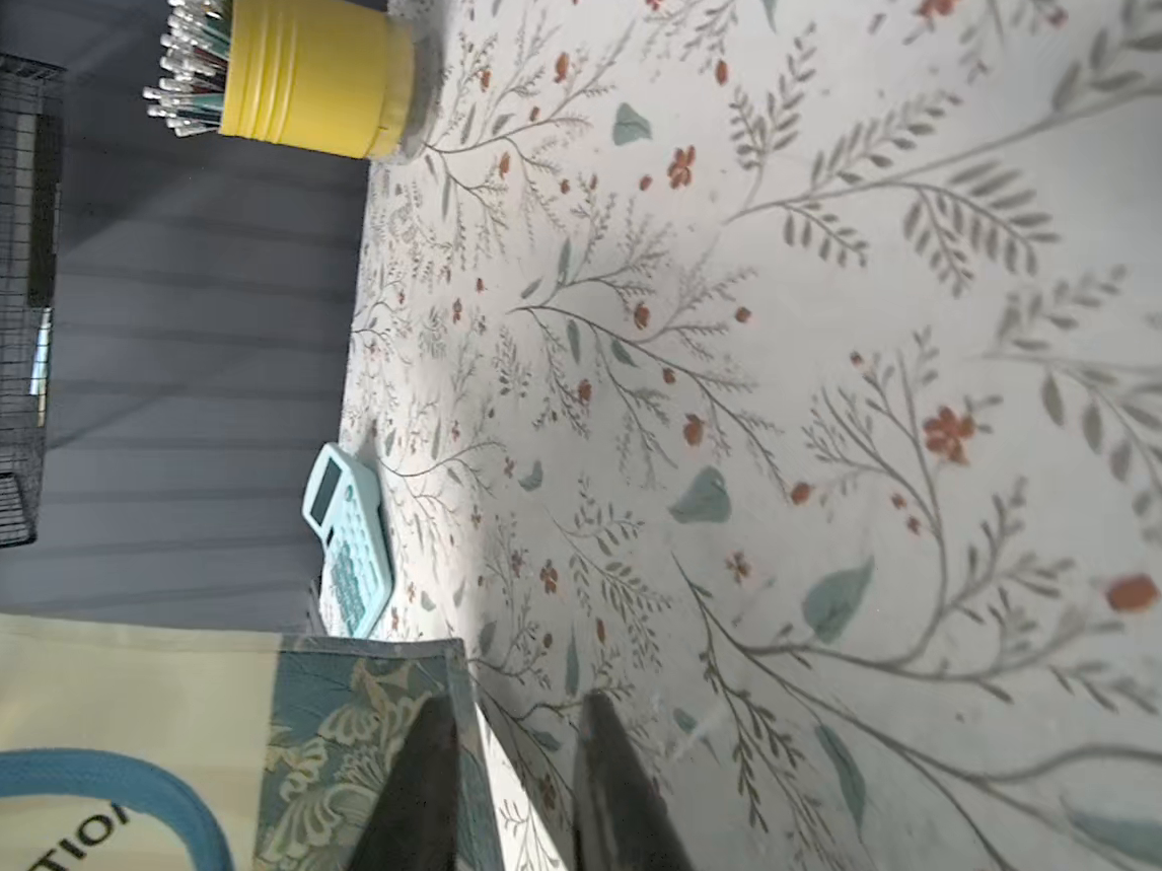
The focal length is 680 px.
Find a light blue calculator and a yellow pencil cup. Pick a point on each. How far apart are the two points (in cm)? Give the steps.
Light blue calculator: pixel (343, 490), depth ≈ 62.3 cm
Yellow pencil cup: pixel (322, 59), depth ≈ 49.3 cm
Difference across the image ≈ 31.7 cm
Depth difference = 62.3 - 49.3 = 13.0 cm
Total distance = √(difference across the image² + depth difference²) = √(31.7² + 13.0²) = 34.3 cm
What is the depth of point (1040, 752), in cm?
15.6
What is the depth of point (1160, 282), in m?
0.143
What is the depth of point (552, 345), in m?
0.364
